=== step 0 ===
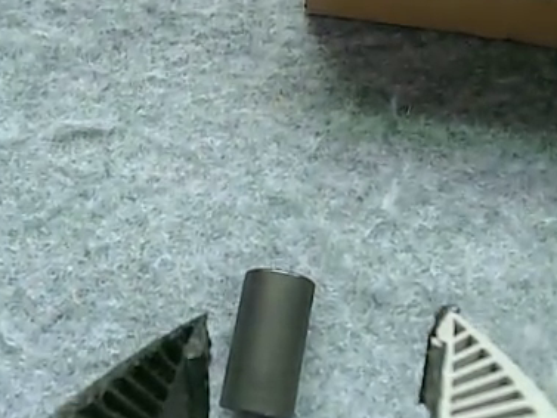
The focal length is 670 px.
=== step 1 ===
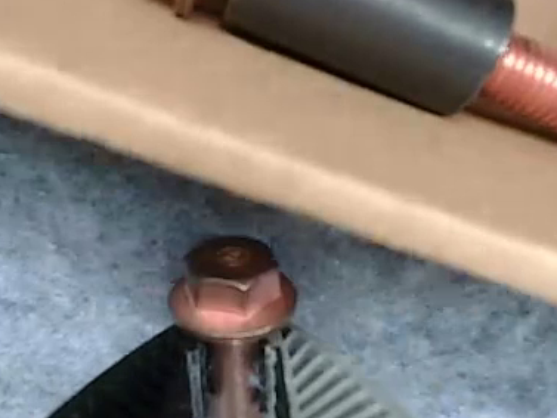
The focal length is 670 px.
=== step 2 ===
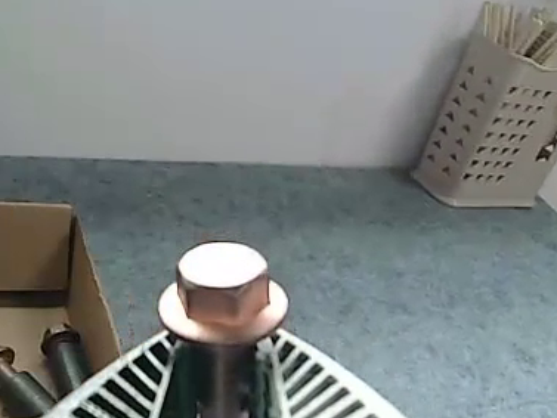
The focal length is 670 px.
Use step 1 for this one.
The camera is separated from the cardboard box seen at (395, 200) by 59 millimetres.
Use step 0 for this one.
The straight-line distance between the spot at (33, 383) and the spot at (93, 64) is 92 millimetres.
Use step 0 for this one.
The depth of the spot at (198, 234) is 178 millimetres.
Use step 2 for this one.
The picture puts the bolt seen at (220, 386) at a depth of 113 millimetres.
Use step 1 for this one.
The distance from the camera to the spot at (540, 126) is 104 millimetres.
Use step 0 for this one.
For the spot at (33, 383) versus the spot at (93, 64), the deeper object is the spot at (93, 64).
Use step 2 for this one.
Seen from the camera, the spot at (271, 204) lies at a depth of 567 millimetres.
